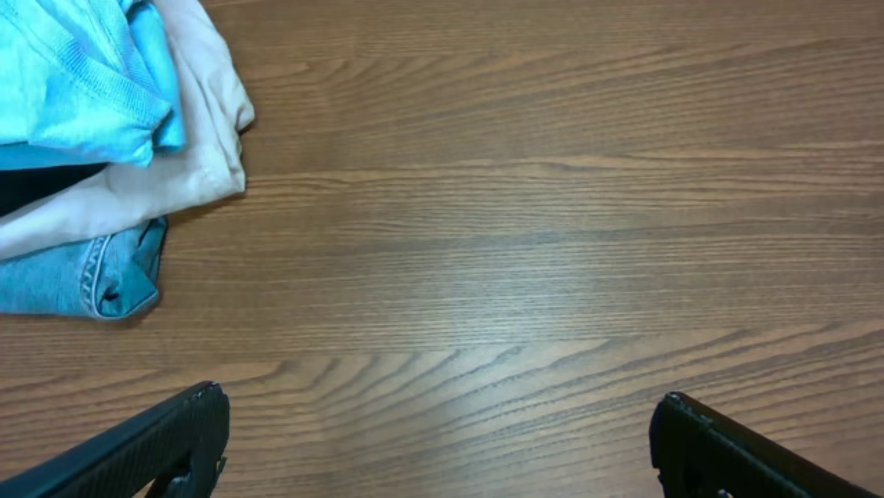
From the fingertips, the distance to the blue cloth at 80,278 comes to 341 mm.
